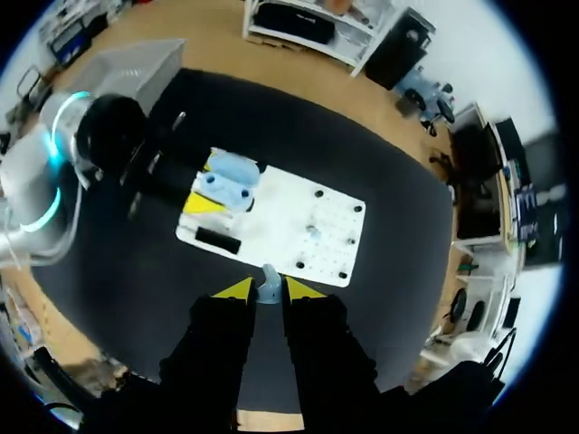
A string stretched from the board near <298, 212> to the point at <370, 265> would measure 17.5cm.
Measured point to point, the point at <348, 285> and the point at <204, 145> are 35.7cm apart.
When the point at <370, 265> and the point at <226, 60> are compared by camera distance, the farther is the point at <226, 60>.
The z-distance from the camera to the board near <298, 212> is 31.0cm.
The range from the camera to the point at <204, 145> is 30.5cm.
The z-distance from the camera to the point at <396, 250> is 34.2cm.
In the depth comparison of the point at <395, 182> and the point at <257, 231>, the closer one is the point at <257, 231>.
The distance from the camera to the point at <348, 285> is 31.1cm.
